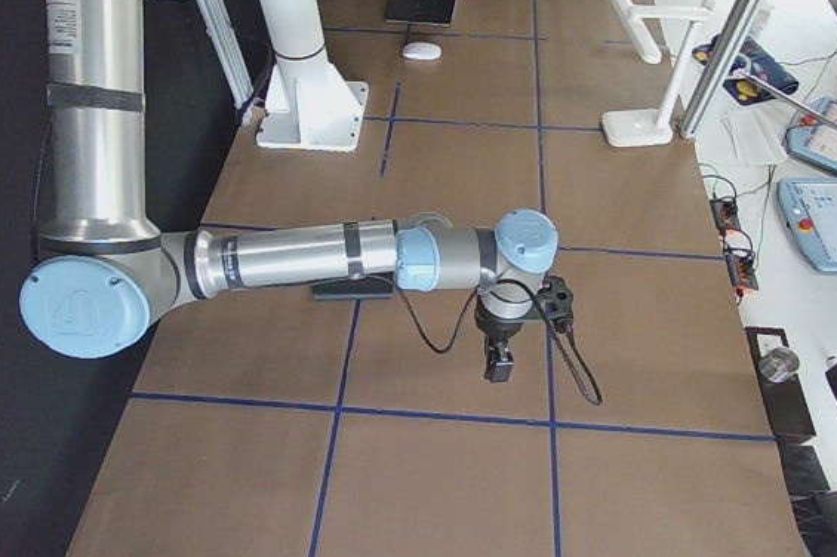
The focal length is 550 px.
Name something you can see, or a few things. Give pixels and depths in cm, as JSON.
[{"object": "black mouse pad", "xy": [350, 288], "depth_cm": 115.1}, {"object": "white computer mouse", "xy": [421, 51], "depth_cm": 163.1}, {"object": "black box", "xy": [785, 403], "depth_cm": 106.8}, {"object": "white folded cloth", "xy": [750, 137], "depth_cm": 158.3}, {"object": "dark blue patterned pouch", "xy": [748, 59], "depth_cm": 176.1}, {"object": "metal cup", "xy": [778, 365], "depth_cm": 108.4}]
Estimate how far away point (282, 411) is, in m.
1.023
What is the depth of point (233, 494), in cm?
93.8
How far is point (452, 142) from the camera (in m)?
1.430
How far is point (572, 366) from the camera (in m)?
1.058
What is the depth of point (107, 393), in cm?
112.6
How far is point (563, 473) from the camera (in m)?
0.956
